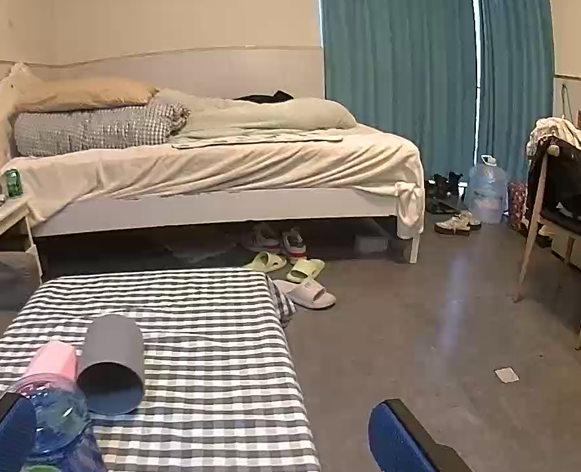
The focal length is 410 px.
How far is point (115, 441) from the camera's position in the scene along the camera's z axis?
0.319 metres

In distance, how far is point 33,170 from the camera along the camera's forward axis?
150.9 cm

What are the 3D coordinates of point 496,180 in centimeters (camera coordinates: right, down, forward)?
(150.2, -42.5, 264.4)

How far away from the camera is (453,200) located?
10.794ft

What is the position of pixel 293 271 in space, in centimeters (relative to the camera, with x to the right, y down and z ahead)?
(1.4, 15.7, 179.2)

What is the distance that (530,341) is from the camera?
1362 millimetres

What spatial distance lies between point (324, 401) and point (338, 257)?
102.5 cm

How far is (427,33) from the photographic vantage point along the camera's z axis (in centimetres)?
314.3

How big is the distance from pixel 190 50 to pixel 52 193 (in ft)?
5.961

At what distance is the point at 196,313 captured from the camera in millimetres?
552

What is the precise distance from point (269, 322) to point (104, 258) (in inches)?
65.30

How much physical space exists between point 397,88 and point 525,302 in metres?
2.229

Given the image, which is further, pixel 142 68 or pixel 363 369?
pixel 142 68

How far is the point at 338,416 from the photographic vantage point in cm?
102.1

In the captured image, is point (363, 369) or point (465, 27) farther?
point (465, 27)

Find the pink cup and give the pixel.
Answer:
(54,362)

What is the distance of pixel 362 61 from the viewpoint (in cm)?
313.7

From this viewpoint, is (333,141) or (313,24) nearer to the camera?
(333,141)

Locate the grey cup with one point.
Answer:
(113, 370)
